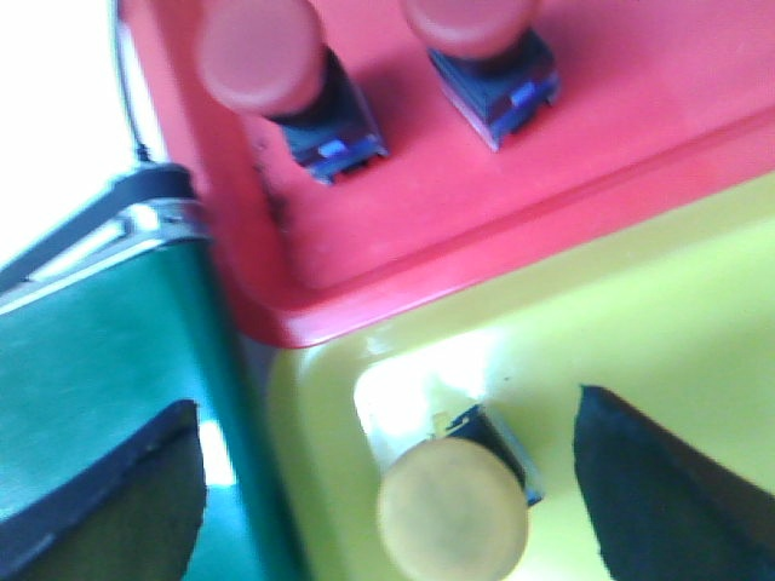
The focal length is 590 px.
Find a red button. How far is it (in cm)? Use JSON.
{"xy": [262, 47], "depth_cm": 17.1}
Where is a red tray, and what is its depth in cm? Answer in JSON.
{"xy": [660, 121], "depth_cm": 21.9}
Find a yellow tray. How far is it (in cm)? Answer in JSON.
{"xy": [655, 314], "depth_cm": 21.3}
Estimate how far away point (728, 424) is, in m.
0.204
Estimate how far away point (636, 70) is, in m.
0.223
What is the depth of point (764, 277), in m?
0.206
